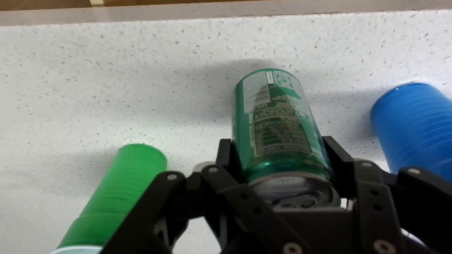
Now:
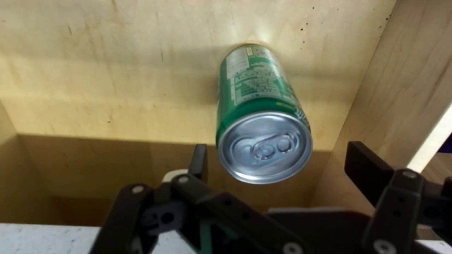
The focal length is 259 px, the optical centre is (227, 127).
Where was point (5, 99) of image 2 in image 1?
out of view
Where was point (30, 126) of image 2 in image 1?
out of view
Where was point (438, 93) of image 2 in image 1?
out of view
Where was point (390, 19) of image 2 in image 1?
out of view
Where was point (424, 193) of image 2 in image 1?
on the gripper
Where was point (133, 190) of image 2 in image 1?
on the gripper
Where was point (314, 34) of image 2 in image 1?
out of view
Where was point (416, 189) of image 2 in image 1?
on the gripper
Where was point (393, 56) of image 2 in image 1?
out of view
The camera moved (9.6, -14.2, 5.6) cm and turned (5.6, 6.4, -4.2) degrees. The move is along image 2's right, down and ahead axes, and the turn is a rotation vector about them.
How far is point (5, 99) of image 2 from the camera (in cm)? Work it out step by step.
Match in image 1: out of view, so can't triangulate
Depth: about 24.5 cm
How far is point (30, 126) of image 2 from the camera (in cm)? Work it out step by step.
Match in image 1: out of view, so can't triangulate
Depth: about 26.4 cm
